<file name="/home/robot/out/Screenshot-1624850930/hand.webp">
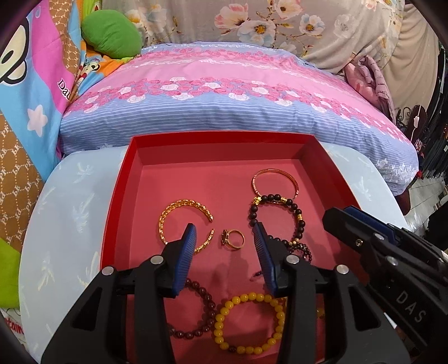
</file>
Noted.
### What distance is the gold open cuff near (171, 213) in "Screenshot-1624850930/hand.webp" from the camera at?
6.9 in

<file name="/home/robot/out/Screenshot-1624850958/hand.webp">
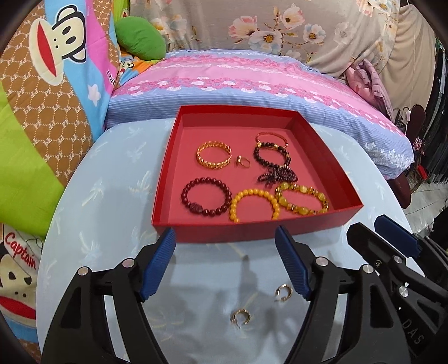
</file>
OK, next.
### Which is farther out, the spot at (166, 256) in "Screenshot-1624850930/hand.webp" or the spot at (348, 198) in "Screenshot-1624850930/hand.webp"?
the spot at (348, 198) in "Screenshot-1624850930/hand.webp"

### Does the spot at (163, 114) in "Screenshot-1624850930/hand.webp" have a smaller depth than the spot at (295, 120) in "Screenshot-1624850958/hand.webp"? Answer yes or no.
yes

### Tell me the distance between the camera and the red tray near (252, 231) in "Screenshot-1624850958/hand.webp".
6.4 in

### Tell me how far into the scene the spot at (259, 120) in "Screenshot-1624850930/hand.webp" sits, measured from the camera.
11.2 in

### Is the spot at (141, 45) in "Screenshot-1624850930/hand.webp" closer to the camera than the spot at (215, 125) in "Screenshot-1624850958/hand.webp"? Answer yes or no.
no

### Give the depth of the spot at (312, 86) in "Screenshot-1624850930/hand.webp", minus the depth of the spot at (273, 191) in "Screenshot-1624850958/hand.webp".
8.5 in

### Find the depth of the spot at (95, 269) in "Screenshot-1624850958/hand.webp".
5.5 in

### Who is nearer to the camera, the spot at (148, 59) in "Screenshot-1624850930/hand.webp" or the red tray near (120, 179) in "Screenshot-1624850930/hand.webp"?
the red tray near (120, 179) in "Screenshot-1624850930/hand.webp"

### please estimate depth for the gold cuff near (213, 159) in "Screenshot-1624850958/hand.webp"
10.6 in

